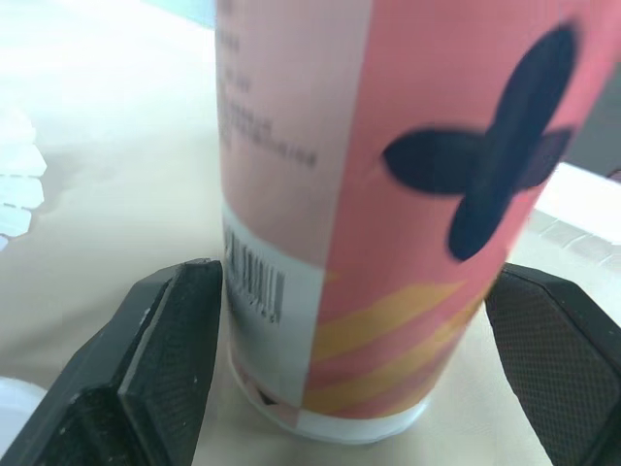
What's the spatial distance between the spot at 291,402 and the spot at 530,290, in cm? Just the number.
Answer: 5.3
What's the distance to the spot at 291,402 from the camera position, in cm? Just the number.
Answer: 7.9
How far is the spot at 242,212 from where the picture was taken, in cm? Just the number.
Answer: 6.5
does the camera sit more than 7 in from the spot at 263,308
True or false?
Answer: false
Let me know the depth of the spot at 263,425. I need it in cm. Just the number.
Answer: 8.6
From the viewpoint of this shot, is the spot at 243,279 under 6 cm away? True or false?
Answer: false
